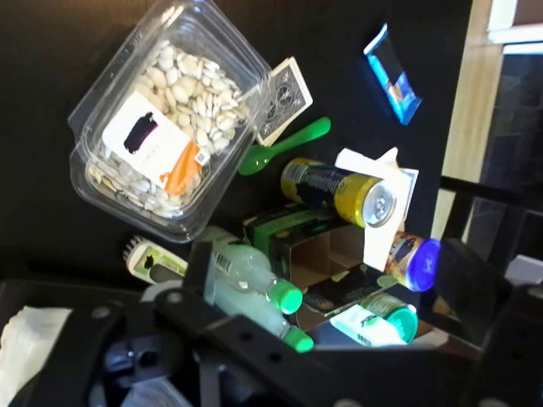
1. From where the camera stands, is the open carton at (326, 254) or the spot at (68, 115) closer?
the spot at (68, 115)
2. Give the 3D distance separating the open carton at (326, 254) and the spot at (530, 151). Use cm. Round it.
approximately 316 cm
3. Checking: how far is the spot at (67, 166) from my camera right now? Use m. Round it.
approximately 0.39 m
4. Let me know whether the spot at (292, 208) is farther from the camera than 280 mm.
yes
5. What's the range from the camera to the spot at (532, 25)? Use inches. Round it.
approximately 87 in
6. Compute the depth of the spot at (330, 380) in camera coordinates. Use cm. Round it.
approximately 8 cm
